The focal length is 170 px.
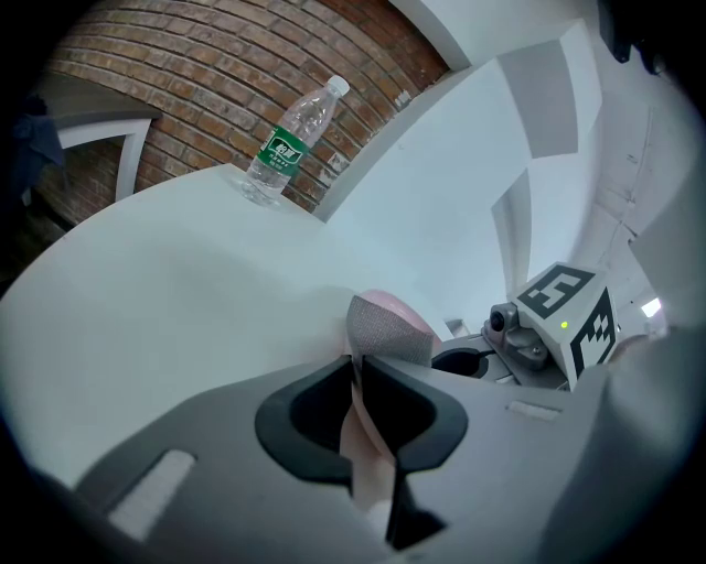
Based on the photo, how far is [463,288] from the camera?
44.52 inches

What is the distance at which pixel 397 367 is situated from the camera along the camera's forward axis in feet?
0.285

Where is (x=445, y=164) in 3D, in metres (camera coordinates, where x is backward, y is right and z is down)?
(-0.369, 0.244, -0.309)

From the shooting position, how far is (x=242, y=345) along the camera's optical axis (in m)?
0.095

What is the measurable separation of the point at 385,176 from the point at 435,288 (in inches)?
33.31

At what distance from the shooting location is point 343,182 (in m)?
0.442

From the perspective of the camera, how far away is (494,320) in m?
0.119

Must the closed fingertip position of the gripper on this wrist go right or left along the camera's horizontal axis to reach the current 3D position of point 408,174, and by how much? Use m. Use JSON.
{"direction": "right", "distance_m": 0.128}

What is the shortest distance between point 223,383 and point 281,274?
12.1cm

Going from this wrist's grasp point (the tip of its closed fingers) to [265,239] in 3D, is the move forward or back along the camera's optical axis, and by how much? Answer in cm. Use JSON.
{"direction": "forward", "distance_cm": 8.2}

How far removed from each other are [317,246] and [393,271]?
1.173 feet

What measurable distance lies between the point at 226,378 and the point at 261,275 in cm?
9.9

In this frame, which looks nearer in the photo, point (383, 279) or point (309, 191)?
point (383, 279)

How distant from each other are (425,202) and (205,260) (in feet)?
1.640

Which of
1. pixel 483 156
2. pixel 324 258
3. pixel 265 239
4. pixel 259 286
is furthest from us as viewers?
pixel 483 156

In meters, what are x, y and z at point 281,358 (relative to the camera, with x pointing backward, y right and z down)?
(-0.110, -0.054, 0.060)

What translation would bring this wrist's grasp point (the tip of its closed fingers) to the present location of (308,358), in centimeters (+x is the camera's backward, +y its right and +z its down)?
(-1.6, -4.7, 1.3)

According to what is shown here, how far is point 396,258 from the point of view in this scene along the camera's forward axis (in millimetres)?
541

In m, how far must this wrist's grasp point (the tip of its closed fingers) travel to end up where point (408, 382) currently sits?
0.043

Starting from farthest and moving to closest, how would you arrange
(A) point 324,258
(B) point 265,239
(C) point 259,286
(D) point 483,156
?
1. (D) point 483,156
2. (A) point 324,258
3. (B) point 265,239
4. (C) point 259,286

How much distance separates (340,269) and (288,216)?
138mm

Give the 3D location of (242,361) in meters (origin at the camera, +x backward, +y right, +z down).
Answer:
(-0.088, -0.072, 0.054)

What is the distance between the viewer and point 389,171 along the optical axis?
1.180ft

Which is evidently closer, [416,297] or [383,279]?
[383,279]

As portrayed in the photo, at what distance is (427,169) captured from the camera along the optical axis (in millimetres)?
370

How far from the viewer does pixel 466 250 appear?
874 mm

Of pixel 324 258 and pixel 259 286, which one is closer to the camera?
pixel 259 286
